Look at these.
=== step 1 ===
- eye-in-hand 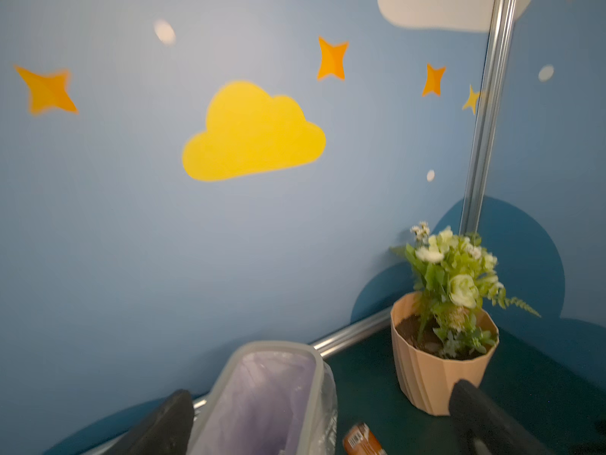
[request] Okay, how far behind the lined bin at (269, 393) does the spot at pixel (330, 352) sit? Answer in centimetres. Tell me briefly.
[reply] My estimate is 23.4 cm.
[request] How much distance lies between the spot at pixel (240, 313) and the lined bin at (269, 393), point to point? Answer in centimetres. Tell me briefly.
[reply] Roughly 16.4 cm in a straight line.
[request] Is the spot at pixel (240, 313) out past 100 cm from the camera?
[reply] no
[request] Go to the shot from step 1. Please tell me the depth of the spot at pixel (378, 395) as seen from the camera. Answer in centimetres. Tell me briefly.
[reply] 55.4 cm or so.
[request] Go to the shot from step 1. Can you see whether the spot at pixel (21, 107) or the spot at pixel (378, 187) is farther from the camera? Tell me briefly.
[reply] The spot at pixel (378, 187) is the more distant one.
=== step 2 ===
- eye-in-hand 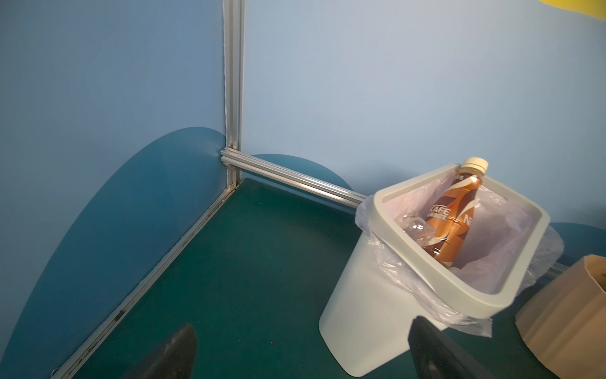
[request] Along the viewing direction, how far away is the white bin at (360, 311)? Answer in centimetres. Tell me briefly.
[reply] Roughly 27.1 cm.
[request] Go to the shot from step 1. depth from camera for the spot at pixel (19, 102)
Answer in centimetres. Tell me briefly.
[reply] 31.2 cm from the camera.
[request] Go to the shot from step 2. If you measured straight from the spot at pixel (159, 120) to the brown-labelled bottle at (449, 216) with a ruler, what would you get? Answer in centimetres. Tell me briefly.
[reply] Straight line: 47.5 cm.
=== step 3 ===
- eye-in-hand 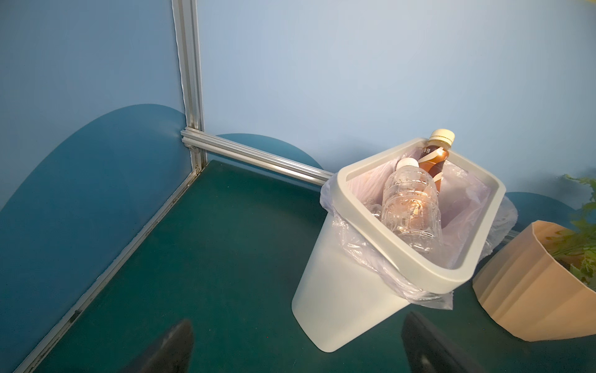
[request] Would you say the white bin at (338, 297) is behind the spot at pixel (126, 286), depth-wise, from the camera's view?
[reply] no
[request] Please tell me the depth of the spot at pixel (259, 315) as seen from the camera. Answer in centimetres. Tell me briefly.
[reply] 36.3 cm.
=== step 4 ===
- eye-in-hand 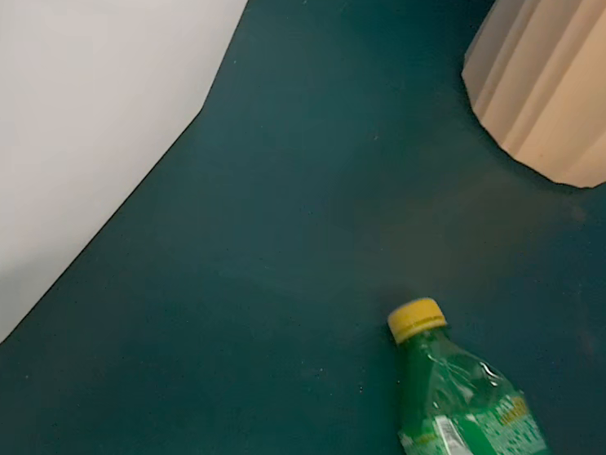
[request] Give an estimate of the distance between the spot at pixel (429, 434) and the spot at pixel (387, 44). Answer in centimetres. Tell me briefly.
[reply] approx 29.5 cm
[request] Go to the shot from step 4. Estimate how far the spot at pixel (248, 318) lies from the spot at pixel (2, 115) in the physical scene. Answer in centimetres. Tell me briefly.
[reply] approx 21.6 cm
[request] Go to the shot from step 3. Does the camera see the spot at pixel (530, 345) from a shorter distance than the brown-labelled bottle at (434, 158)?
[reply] no
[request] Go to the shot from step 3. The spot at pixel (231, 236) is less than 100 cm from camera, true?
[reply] yes
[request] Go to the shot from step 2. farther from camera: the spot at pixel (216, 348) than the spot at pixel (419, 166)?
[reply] no
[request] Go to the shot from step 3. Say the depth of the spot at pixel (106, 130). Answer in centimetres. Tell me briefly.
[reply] Depth: 32.7 cm.
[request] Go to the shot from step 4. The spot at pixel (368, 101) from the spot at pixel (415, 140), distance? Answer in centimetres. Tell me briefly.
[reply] roughly 4.4 cm
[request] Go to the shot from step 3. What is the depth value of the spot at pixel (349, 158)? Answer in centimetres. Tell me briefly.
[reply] It's 54.2 cm away.
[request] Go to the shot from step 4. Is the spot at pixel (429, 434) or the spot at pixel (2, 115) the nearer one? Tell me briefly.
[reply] It's the spot at pixel (2, 115).
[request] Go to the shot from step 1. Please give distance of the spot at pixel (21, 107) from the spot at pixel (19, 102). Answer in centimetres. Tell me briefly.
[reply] I get 0.5 cm.
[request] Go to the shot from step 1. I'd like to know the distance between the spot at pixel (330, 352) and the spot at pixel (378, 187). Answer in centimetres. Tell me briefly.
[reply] Straight line: 39.0 cm.
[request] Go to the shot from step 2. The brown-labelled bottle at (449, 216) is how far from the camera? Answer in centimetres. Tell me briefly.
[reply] Depth: 30.0 cm.
